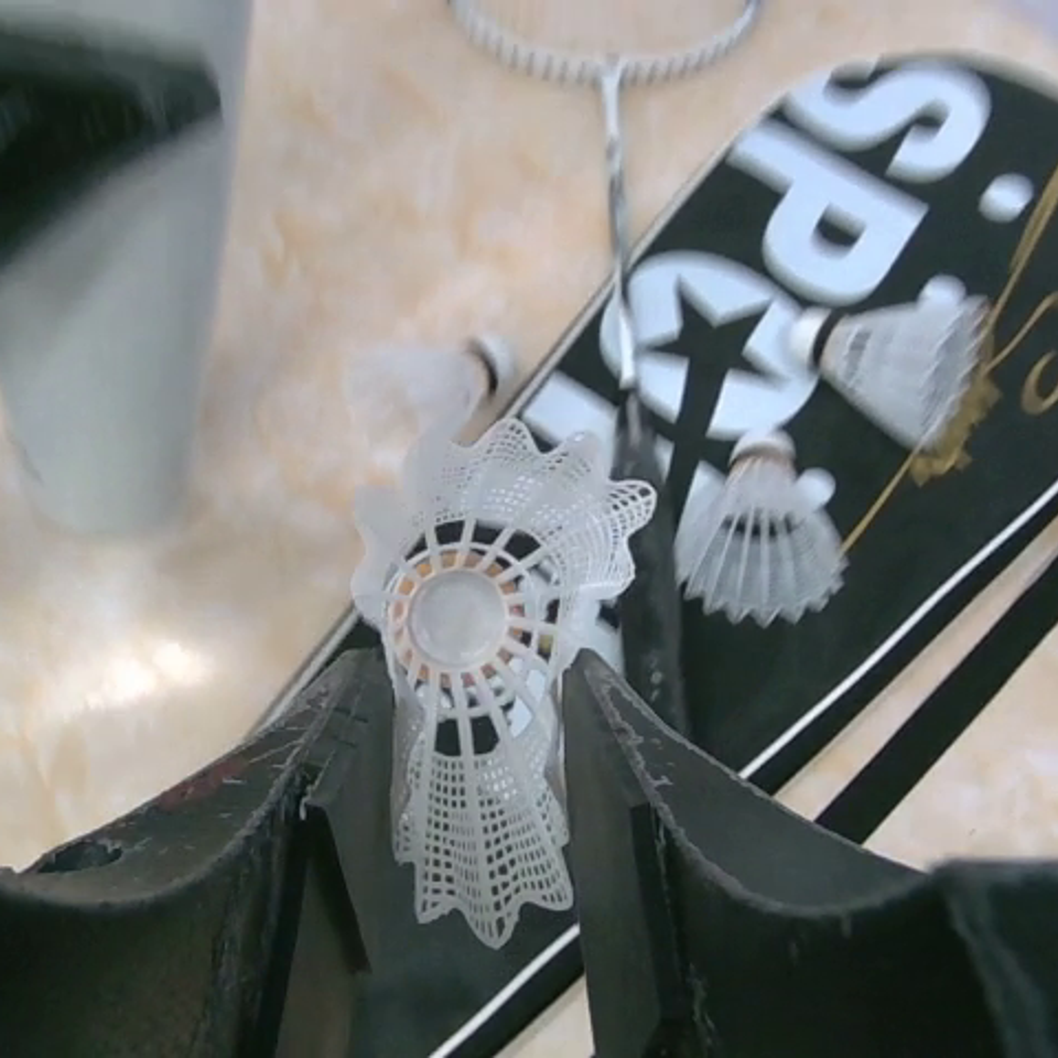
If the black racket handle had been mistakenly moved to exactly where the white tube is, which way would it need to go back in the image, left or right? right
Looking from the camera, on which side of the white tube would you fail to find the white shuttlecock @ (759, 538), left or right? left
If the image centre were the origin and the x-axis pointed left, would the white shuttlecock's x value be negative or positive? negative
